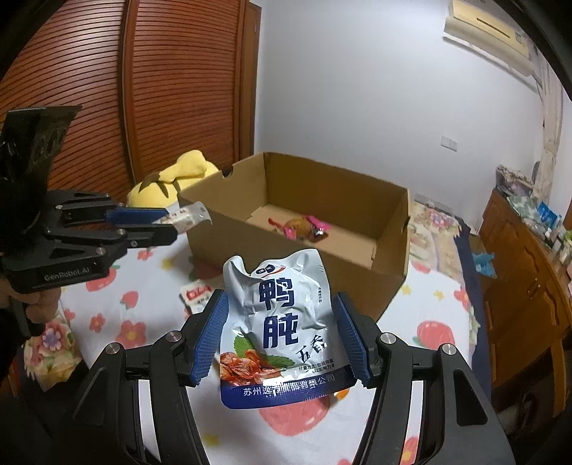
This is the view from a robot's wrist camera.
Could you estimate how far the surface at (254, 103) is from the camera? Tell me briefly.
I'd say 2035 mm.
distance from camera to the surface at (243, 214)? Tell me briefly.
Roughly 444 mm from the viewpoint.
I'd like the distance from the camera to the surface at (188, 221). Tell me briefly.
Depth: 173 mm.
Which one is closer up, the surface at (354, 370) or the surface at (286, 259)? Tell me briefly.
Going with the surface at (354, 370).
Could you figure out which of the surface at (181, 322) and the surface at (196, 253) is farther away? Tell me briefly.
The surface at (196, 253), it's more distant.
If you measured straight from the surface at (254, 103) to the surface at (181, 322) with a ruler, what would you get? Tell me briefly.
My estimate is 2349 mm.
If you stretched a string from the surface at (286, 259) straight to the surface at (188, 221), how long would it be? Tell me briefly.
roughly 96 mm
